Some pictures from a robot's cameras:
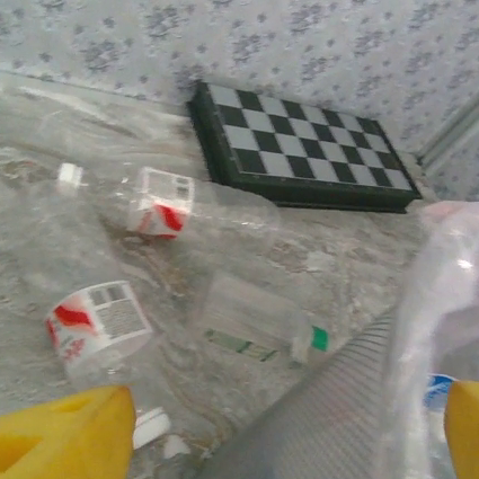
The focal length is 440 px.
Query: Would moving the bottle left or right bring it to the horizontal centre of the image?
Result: right
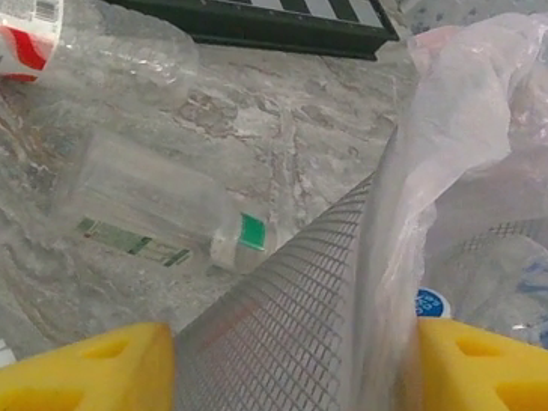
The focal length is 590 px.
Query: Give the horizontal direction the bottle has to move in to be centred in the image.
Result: right
